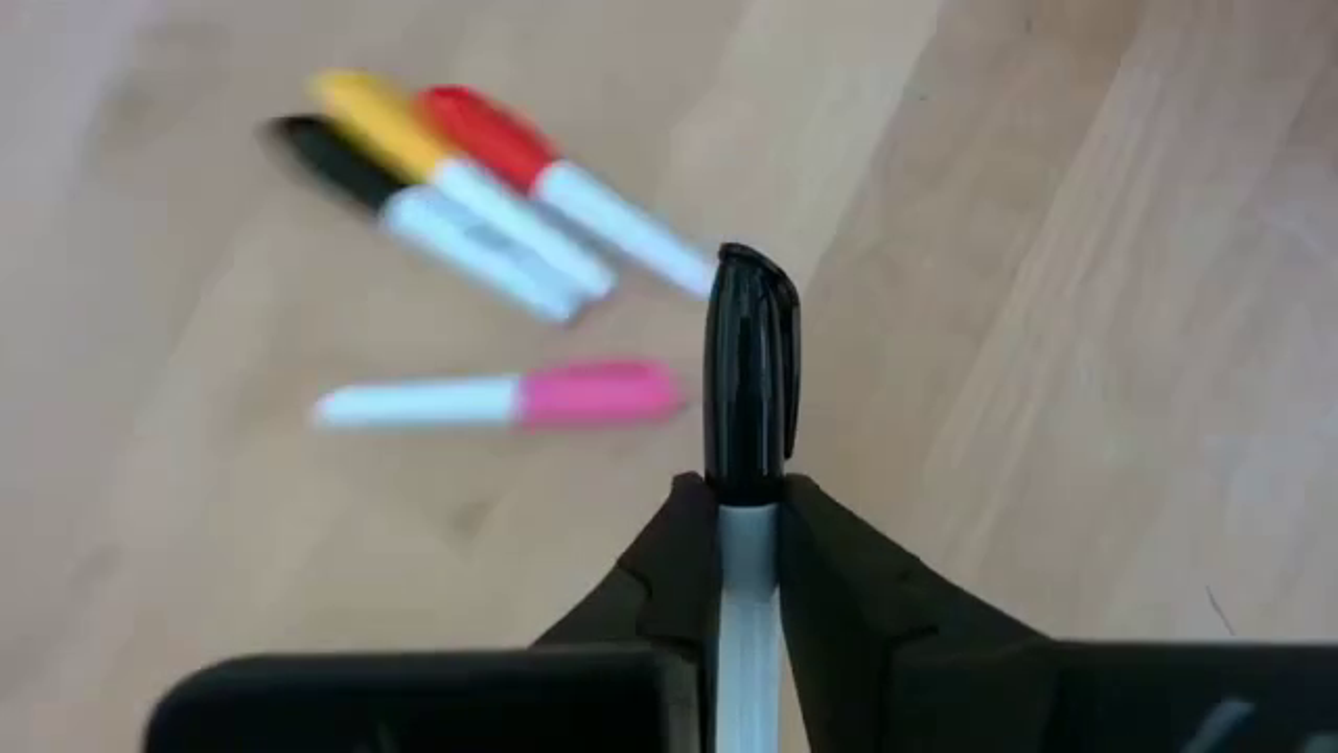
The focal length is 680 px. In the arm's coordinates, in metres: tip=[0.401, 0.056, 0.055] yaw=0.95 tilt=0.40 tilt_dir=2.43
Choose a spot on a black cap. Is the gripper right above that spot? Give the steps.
Black cap: at (747, 344)
Where the gripper would land: (708, 474)
Offset right in the image ≈ 0.001 m
Offset up in the image ≈ 0.024 m
Image right, in the arm's axes = (cos(yaw), sin(yaw)) = (cos(0.95), sin(0.95)) = (0.582, 0.813)
Image up, in the arm's axes = (-sin(yaw), cos(yaw)) = (-0.813, 0.582)
Move = offset right × image right + offset up × image up = 0.001 × (0.582, 0.813) + 0.024 × (-0.813, 0.582) = (-0.019, 0.015) m
New position = tip + move = (0.401, 0.056) + (-0.019, 0.015) = (0.382, 0.071) m
Length of the move = √((-0.019)² + 0.015²) = 0.024 m
Lined up (within 0.02 m)? 0.024 ≥ 0.02, so no
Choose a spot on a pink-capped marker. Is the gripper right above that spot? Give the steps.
Pink-capped marker: at (513, 394)
Where the gripper would land: (708, 474)
Offset right in the image ≈ -0.047 m
Offset up in the image ≈ 0.019 m
Image right, in the arm's axes = (cos(yaw), sin(yaw)) = (cos(0.95), sin(0.95)) = (0.582, 0.813)
Image up, in the arm's axes = (-sin(yaw), cos(yaw)) = (-0.813, 0.582)
Move = offset right × image right + offset up × image up = -0.047 × (0.582, 0.813) + 0.019 × (-0.813, 0.582) = (-0.043, -0.027) m
New position = tip + move = (0.401, 0.056) + (-0.043, -0.027) = (0.358, 0.029) m
Length of the move = √((-0.043)² + (-0.027)²) = 0.051 m
Lined up (within 0.02 m)? 0.051 ≥ 0.02, so no
